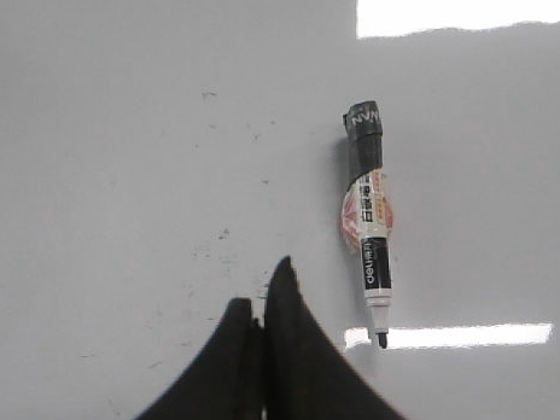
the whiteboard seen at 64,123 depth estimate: 37.8 centimeters
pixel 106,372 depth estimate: 33.6 centimeters
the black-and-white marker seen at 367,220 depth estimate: 32.8 centimeters
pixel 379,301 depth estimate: 32.1 centimeters
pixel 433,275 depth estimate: 34.3 centimeters
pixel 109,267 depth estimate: 35.2 centimeters
